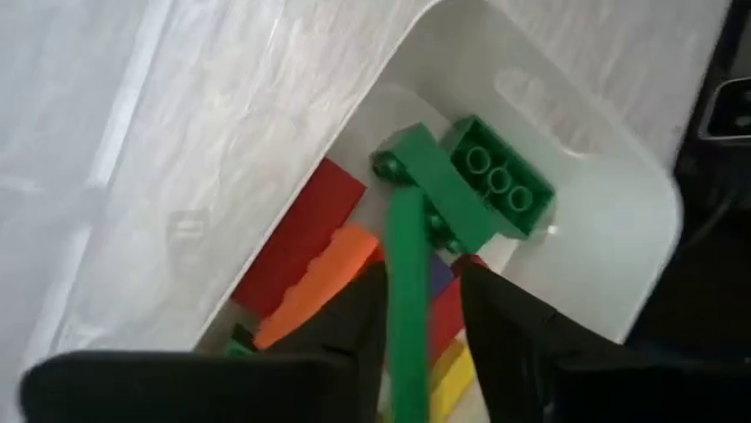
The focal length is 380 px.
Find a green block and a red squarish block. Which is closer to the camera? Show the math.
Green block: at (512, 187), depth ≈ 20.6 cm
Red squarish block: at (330, 195), depth ≈ 17.6 cm
Compare the depths: 17.6 < 20.6
Answer: red squarish block
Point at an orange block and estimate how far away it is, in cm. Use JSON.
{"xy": [353, 252], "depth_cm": 15.9}
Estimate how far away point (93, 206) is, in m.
0.162
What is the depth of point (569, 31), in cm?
23.2
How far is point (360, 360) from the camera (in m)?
0.065
